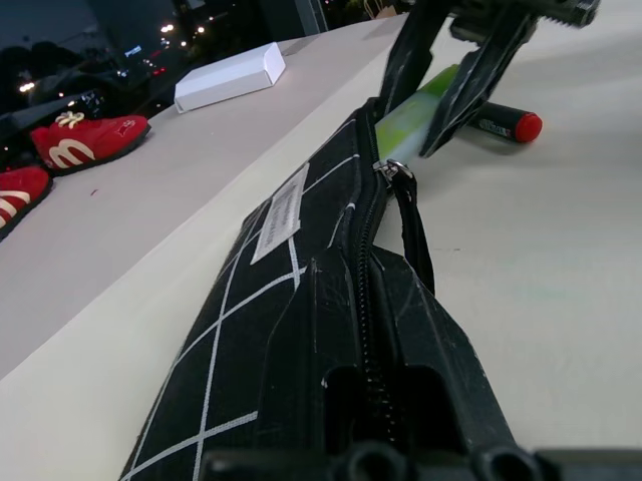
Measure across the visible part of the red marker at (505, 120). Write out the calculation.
True size ≈ 1.8 cm
Edges: (502, 136), (509, 107)
Size in the image = sqrt((509 - 502)^2 + (136 - 107)^2) = 30 px
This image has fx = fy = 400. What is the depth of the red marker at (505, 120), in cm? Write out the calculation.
Distance = focal length * true size / size in the image = 400 * 1.8 / 30 = 24.0 cm
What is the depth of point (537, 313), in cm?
15.4
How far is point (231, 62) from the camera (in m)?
0.62
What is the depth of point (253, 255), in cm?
16.7
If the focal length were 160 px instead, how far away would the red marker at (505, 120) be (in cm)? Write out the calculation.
Distance = focal length * true size / size in the image = 160 * 1.8 / 30 = 9.6 cm
